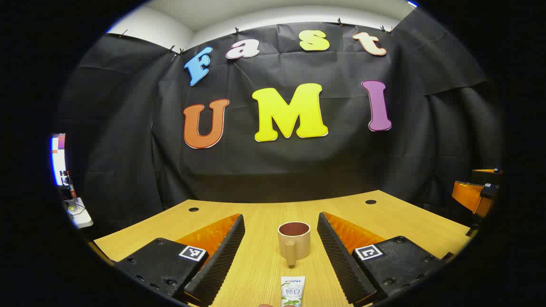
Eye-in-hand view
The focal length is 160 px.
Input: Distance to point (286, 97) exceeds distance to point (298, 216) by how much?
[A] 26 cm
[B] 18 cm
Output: [B] 18 cm
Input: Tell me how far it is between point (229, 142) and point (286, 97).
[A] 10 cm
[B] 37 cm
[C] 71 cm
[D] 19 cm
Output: [B] 37 cm
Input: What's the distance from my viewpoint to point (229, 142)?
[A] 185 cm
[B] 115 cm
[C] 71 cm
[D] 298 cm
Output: [C] 71 cm
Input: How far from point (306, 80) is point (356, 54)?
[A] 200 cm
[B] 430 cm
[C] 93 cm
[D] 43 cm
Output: [D] 43 cm
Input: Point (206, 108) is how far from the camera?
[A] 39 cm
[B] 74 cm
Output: [B] 74 cm
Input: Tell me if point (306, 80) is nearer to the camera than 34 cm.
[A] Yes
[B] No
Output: [B] No
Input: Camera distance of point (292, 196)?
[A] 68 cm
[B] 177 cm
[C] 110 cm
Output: [A] 68 cm
